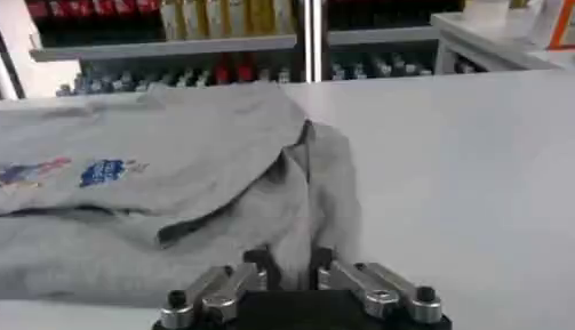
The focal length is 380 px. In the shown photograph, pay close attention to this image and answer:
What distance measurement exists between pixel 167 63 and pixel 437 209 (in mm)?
1398

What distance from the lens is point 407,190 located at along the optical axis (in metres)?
0.293

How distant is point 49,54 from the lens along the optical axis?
1.236 meters

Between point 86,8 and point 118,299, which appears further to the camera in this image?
point 86,8

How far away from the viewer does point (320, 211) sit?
270 mm

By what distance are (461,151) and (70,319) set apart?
1.068 ft

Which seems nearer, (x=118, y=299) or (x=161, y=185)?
(x=118, y=299)

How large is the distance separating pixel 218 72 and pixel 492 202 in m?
1.162

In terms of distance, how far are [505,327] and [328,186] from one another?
0.150m

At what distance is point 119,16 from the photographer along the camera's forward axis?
1.213m

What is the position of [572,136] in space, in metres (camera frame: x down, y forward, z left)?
(-0.027, 0.360, -0.269)

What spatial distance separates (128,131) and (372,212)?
0.290 metres

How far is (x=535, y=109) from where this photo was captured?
16.70 inches

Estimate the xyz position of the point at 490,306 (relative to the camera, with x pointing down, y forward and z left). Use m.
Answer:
(0.074, 0.195, -0.106)

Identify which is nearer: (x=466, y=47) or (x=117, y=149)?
(x=117, y=149)

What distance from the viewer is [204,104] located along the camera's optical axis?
0.483 metres

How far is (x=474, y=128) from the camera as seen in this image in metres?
0.385

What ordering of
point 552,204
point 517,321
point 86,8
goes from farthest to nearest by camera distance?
point 86,8
point 552,204
point 517,321

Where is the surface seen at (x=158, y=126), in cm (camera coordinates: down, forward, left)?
(-4.4, 43.0, 14.7)

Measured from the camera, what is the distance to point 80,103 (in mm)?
530

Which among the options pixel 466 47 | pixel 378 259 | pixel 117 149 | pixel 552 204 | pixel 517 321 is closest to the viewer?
pixel 517 321

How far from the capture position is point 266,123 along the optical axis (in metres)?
0.412

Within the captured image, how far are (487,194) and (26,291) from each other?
0.315m
